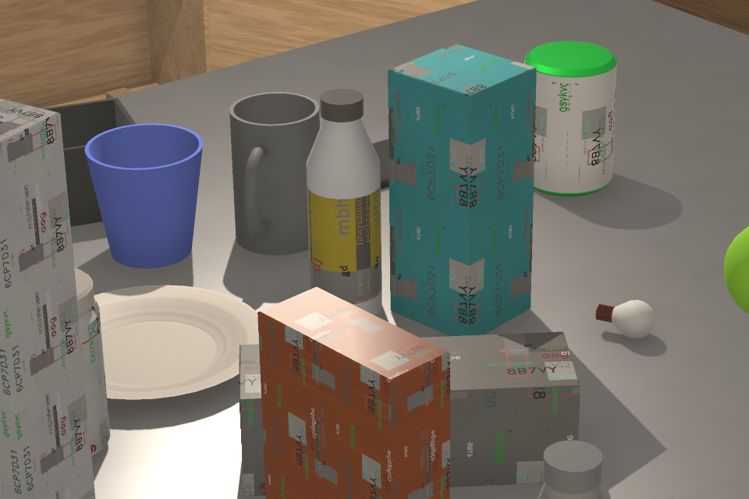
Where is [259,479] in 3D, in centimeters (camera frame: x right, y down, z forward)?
(-7.0, 14.1, 119.0)

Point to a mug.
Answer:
(272, 170)

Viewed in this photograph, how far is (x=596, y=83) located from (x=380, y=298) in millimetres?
274

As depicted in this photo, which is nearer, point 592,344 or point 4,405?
point 4,405

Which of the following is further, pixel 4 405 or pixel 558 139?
pixel 558 139

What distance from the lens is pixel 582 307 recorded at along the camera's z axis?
1.411 m

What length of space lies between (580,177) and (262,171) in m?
0.272

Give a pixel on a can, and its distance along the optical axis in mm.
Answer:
(573, 117), 1548 mm

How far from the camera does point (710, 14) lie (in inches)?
164.90

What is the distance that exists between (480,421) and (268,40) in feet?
4.061

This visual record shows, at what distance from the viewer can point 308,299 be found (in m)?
1.035

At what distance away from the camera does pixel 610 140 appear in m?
1.578

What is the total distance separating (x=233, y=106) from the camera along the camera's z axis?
148.2 cm

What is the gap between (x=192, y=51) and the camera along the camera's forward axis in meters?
2.431

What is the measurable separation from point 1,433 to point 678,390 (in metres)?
0.481

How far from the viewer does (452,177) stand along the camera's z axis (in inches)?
51.92

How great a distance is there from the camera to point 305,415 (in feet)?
3.352

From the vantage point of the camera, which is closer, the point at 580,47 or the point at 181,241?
the point at 181,241

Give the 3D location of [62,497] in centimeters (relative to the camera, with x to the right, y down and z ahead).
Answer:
(-17.3, 13.8, 108.1)
